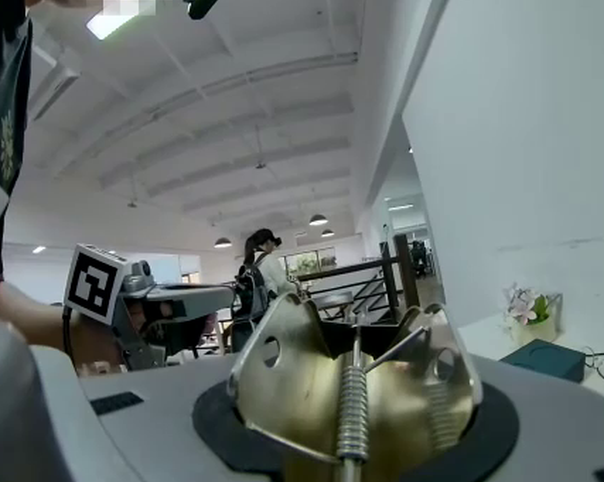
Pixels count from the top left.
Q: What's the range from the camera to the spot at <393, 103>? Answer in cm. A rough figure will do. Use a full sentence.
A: The z-distance from the camera to the spot at <393, 103> is 135 cm.
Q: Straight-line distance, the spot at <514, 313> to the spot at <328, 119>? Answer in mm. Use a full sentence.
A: Taking depth into account, the spot at <514, 313> and the spot at <328, 119> are 4150 mm apart.
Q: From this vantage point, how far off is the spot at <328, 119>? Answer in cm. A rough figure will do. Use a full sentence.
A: Seen from the camera, the spot at <328, 119> lies at a depth of 367 cm.
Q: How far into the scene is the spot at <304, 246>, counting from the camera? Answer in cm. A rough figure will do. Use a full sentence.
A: The depth of the spot at <304, 246> is 637 cm.
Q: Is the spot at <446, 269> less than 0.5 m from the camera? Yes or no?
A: No.
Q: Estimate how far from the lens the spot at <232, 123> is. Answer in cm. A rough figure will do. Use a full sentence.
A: The range from the camera to the spot at <232, 123> is 358 cm.
